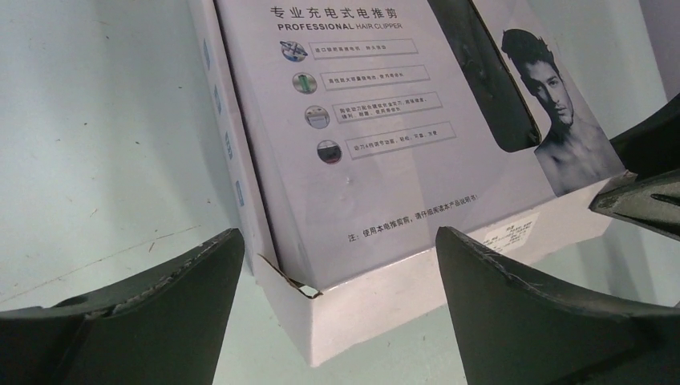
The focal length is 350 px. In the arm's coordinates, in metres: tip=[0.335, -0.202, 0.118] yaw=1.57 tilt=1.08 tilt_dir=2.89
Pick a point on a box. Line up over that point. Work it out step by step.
Box: at (489, 192)
Where the gripper would land: (334, 237)
Offset right in the image ≈ 0.095 m
Offset up in the image ≈ 0.026 m
Image right, in the arm's axes = (cos(yaw), sin(yaw)) = (cos(1.57), sin(1.57)) = (0.001, 1.000)
Image up, in the arm's axes = (-sin(yaw), cos(yaw)) = (-1.000, 0.001)
Move = offset right × image right + offset up × image up = 0.095 × (0.001, 1.000) + 0.026 × (-1.000, 0.001) = (-0.026, 0.095) m
Target = tip + move = (0.335, -0.202) + (-0.026, 0.095) = (0.309, -0.107) m
Distance to move = √((-0.026)² + 0.095²) = 0.098 m
Lined up to begin with (within 0.02 m)? 0.098 ≥ 0.02, so no
